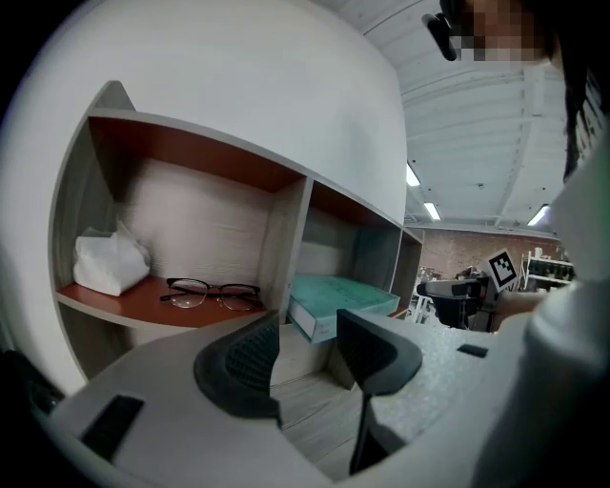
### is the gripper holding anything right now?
no, its jaws are open and nothing is gripped between them.

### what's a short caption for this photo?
gripper facing a cubby shelf

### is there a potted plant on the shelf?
no, there's no potted plant on the shelf.

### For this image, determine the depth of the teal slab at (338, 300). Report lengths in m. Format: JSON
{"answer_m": 0.219}

